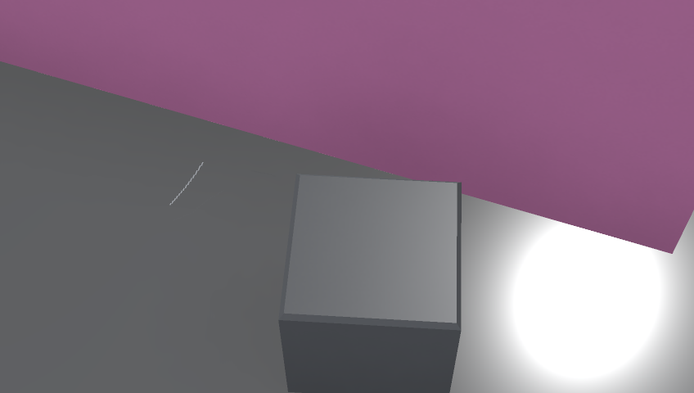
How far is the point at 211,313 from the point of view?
0.250 metres

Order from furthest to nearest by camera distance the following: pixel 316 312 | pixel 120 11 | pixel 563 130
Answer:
1. pixel 120 11
2. pixel 563 130
3. pixel 316 312

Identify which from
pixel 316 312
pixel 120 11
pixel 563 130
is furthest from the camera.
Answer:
pixel 120 11

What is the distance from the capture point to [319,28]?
0.784ft

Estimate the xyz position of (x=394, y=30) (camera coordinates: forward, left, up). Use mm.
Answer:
(231, -11, 39)

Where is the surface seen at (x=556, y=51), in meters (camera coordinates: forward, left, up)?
(0.218, -0.046, 0.032)

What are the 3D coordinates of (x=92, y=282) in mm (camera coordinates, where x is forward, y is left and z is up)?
(256, 66, -22)

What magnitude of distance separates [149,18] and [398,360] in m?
0.112

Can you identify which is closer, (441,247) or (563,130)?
(441,247)

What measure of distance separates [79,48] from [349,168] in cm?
8.4

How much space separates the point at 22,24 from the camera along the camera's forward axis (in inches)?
11.10

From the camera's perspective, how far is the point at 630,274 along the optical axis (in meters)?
0.256

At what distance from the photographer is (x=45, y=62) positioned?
29.3 centimetres

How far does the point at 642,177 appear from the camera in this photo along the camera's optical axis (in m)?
0.240

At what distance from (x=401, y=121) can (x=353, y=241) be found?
5.0cm

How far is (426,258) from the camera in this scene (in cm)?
21.5

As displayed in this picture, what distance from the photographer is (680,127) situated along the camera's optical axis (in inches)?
8.77

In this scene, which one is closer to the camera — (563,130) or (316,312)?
(316,312)

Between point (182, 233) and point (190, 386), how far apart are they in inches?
1.74

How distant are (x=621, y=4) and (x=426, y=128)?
6.7cm

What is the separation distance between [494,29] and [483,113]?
1.13 inches

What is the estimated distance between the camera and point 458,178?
0.266m
